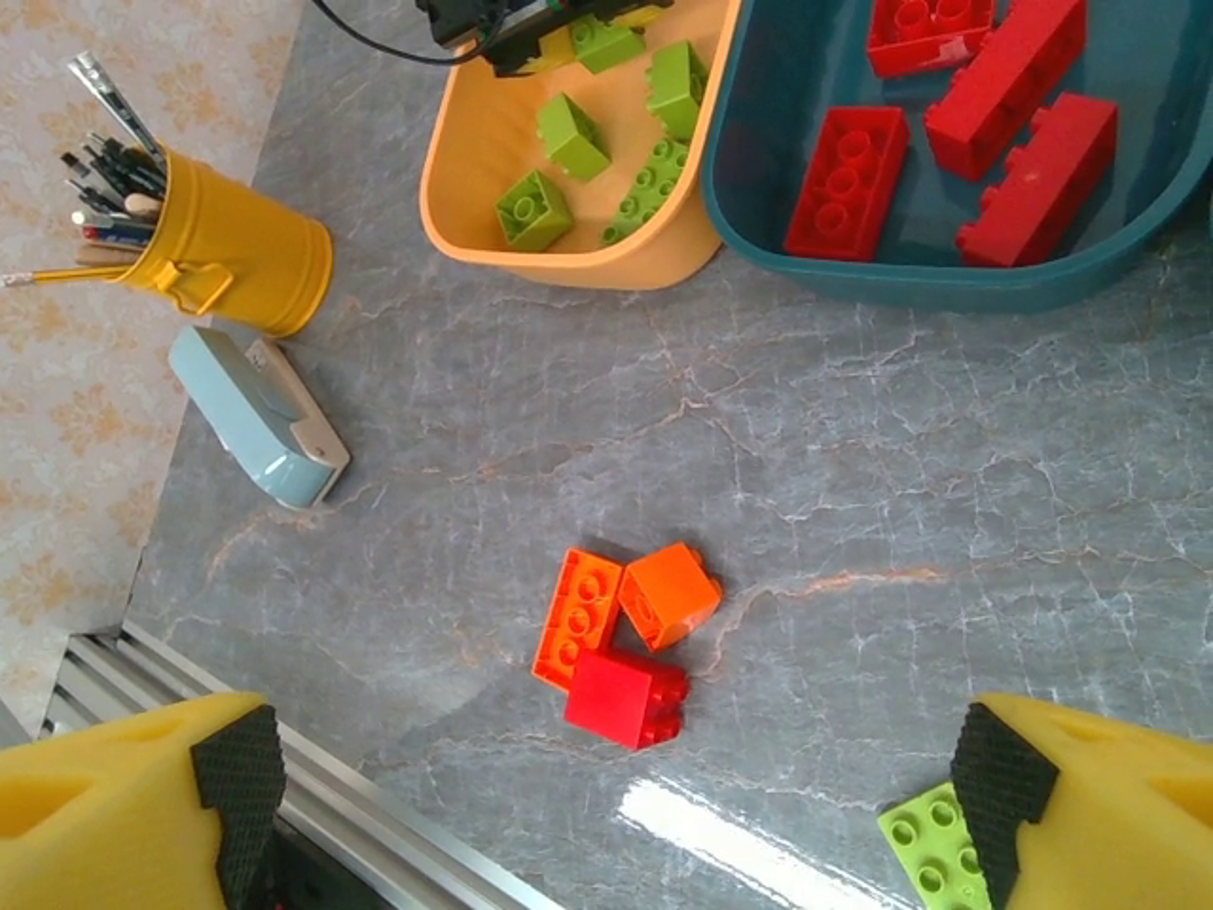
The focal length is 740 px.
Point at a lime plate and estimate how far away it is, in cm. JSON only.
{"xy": [939, 844], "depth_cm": 25.6}
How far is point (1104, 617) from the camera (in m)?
0.252
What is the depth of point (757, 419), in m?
0.333
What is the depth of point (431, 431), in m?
0.440
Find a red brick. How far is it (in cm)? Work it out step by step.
Position in the image: (630, 698)
Edges: (573, 681), (679, 718)
Size in pixels = sqrt((679 - 573)^2 + (718 - 681)^2) = 112 px
Actual size ≈ 4.8 cm
Depth = focal length * actual size / size in pixels = 740 * 4.8 / 112 = 31.7 cm
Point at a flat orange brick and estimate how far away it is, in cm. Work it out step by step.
Position in the image: (579, 617)
Edges: (561, 689), (598, 558)
Size in pixels = sqrt((598 - 561)^2 + (689 - 558)^2) = 136 px
Actual size ≈ 6.3 cm
Depth = focal length * actual size / size in pixels = 740 * 6.3 / 136 = 34.3 cm
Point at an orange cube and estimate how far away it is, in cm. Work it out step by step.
Position in the image: (669, 592)
Edges: (643, 557), (694, 631)
Size in pixels = sqrt((694 - 643)^2 + (631 - 557)^2) = 90 px
Actual size ≈ 3.9 cm
Depth = focal length * actual size / size in pixels = 740 * 3.9 / 90 = 32.1 cm
